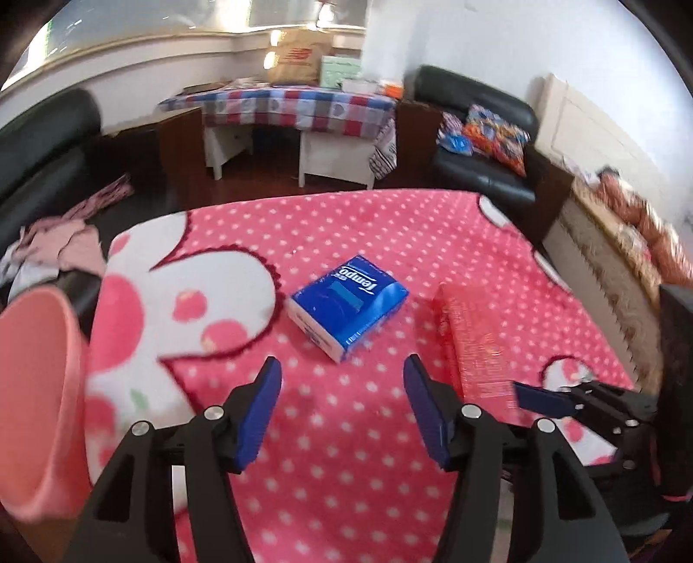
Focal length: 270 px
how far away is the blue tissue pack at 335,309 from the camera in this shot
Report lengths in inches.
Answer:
6.8 in
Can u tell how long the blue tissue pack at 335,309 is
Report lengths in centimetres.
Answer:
7.3 cm
